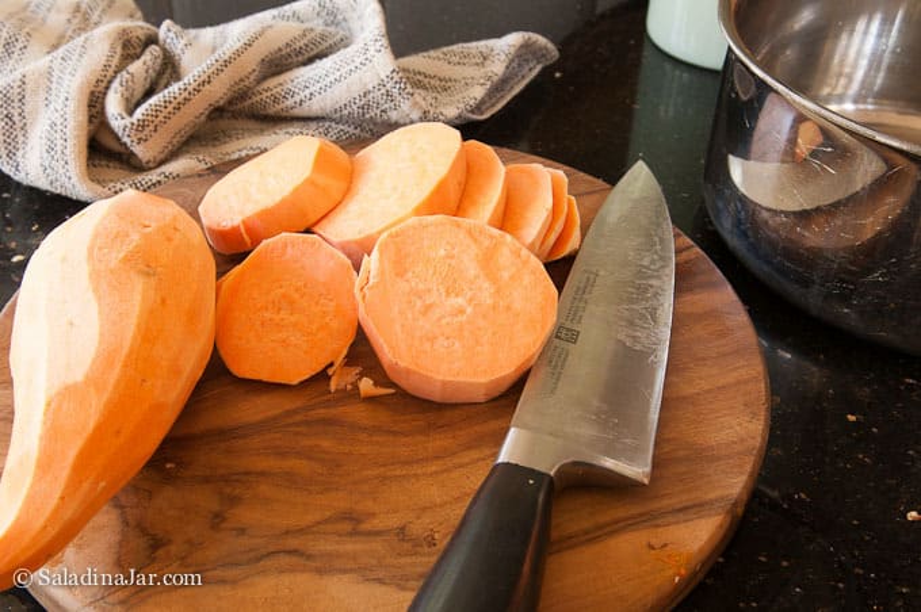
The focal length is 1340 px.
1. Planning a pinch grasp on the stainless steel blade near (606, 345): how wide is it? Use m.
Around 0.044m, I'd say.
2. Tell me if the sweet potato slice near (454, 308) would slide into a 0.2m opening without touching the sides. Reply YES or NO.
YES.
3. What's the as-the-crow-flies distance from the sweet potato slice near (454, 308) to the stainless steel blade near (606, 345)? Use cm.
Looks like 6.1cm.
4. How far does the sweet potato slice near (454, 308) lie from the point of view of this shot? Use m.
Depth: 0.508m.
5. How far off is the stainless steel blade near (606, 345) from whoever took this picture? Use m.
It's 0.515m away.
